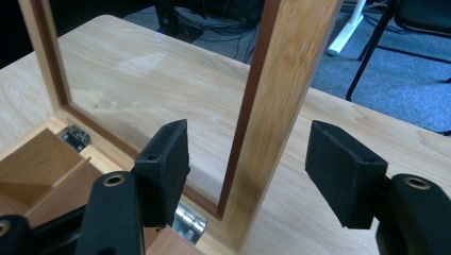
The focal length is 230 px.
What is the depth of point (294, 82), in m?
0.09
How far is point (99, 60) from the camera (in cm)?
41.6
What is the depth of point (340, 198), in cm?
7.7
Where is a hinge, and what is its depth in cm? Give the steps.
Location: (76, 137)
Endpoints: (70, 146), (82, 129)
Apparent size = sqrt((82 - 70)**2 + (146 - 129)**2) = 21 px
Real size ~ 1.9 cm
Depth = focal length * real size / apparent size = 230 * 1.9 / 21 = 20.8 cm
